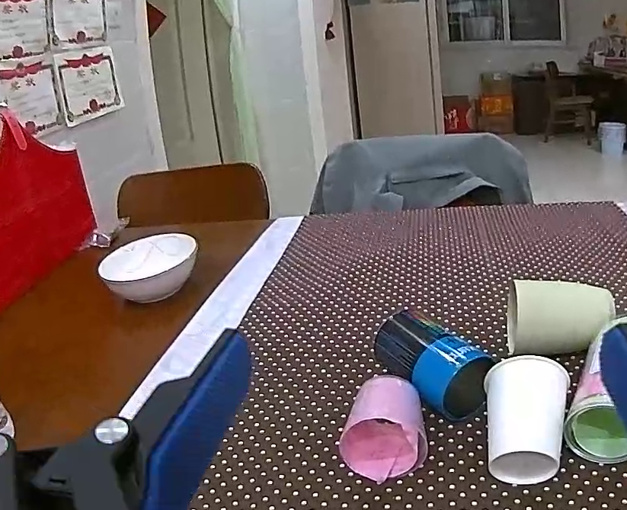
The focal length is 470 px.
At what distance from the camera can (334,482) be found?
0.350 metres

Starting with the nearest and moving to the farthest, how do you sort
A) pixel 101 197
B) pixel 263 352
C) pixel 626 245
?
pixel 263 352 → pixel 626 245 → pixel 101 197

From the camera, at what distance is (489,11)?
4257 millimetres

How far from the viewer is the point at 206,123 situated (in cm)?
242.6

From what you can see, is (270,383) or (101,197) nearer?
(270,383)

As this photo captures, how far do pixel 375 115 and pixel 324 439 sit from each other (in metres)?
3.798

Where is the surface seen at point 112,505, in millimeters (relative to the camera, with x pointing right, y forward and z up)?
(-36, 66, -42)

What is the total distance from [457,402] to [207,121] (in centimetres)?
232.5

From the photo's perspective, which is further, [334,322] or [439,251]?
[439,251]

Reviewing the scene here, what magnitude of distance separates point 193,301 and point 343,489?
40.0 centimetres

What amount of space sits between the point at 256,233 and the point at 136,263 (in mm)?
237

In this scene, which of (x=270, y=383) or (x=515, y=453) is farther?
(x=270, y=383)

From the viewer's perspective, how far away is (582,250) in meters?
0.611

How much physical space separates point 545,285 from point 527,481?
0.202 m

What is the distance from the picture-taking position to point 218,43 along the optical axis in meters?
2.261

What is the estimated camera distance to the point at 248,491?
1.160 feet

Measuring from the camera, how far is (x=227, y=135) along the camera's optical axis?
8.114 ft

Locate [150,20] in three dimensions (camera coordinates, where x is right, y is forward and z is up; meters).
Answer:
(-0.928, 2.165, 1.178)

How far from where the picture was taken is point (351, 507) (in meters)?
0.323

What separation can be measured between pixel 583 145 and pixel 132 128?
12.570 feet

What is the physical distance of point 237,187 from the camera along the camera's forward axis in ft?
3.600

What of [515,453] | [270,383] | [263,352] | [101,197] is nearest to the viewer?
[515,453]

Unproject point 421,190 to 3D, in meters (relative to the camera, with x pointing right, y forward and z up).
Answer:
(0.250, 1.063, 0.150)
